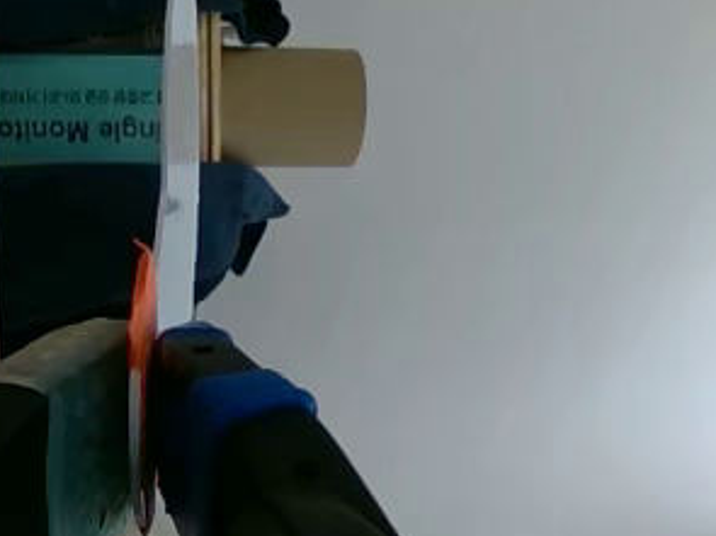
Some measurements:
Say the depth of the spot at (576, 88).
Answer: 112.5 centimeters
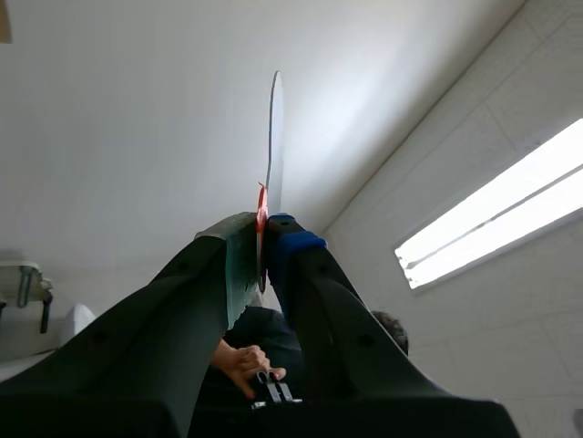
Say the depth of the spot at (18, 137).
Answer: 113.8 centimeters
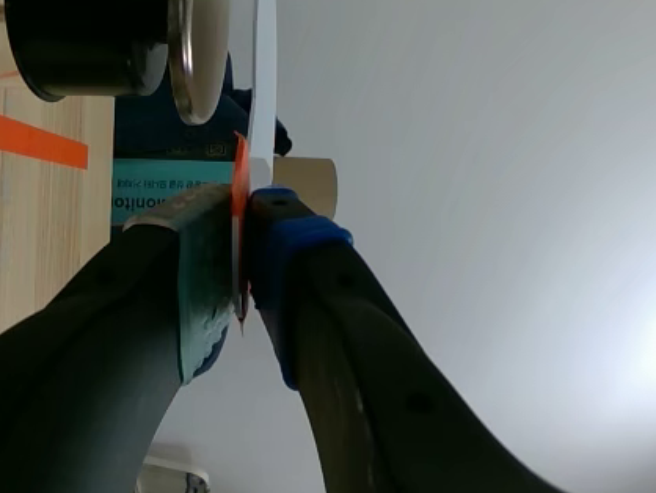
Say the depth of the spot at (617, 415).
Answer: 182.6 centimeters
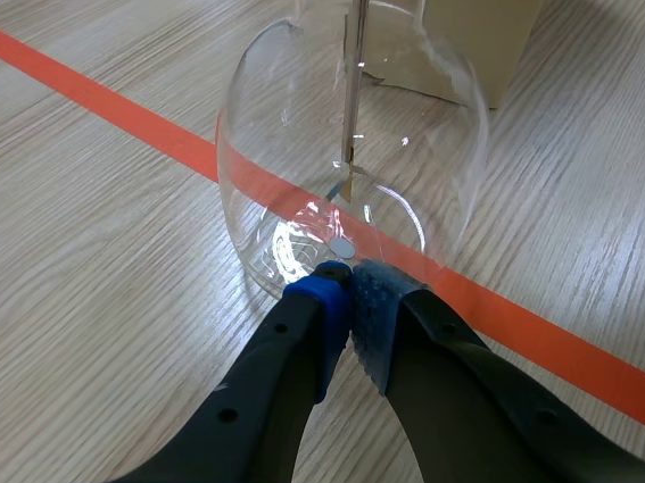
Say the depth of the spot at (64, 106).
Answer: 26.3 centimeters
